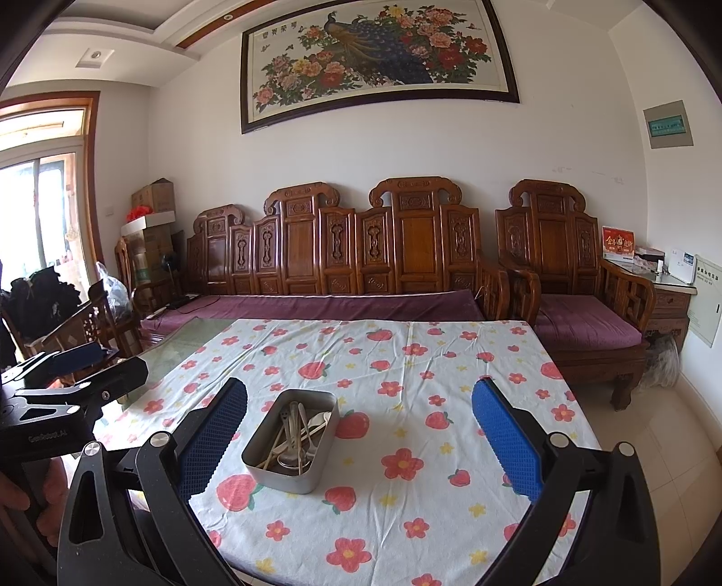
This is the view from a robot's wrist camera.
Depth reading at the carved wooden bench located at [361, 243]?
Answer:
1.56m
Which is the more distant of the flowered tablecloth located at [428, 369] and the rectangular metal tin located at [270, 478]?
Answer:
the flowered tablecloth
What's the camera depth reading for point [384, 359]?
Answer:
0.72m
Guess how far point [151, 201] is from the lens.
Answer:
1.66m
the depth at point [323, 199]?
Answer:
1.58m
What's the distance to point [238, 297] from the camera position?
Answer:
1.74m
